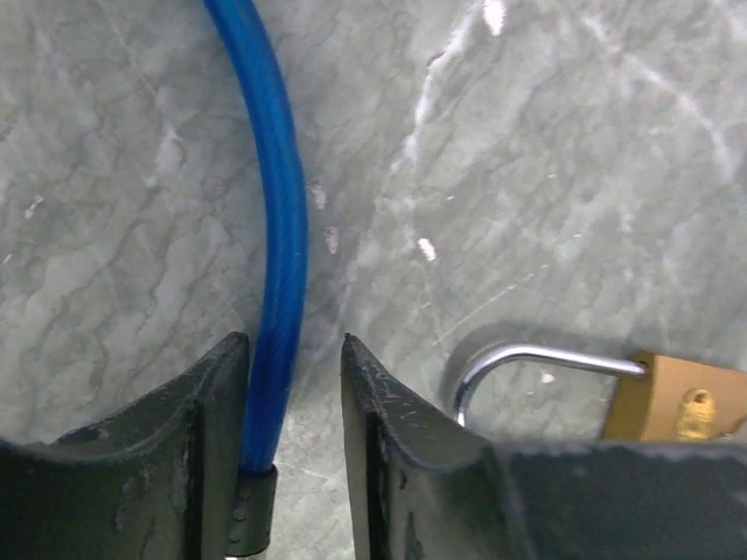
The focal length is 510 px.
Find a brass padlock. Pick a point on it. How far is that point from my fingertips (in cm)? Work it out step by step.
Where the fingertips would meet: at (294, 342), depth ≈ 14.9 cm
Brass padlock: at (685, 401), depth ≈ 17.7 cm
Ahead = object depth - fingertip depth = 17.7 - 14.9 = 2.8 cm
Right of the fingertips ≈ 13.8 cm
Down from the fingertips ≈ 2.5 cm
Total distance = √(ahead² + right² + down²) = √(2.8² + 13.8² + 2.5²) = 14.3 cm
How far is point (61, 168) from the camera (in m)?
0.136
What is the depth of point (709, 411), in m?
0.180
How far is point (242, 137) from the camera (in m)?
0.145
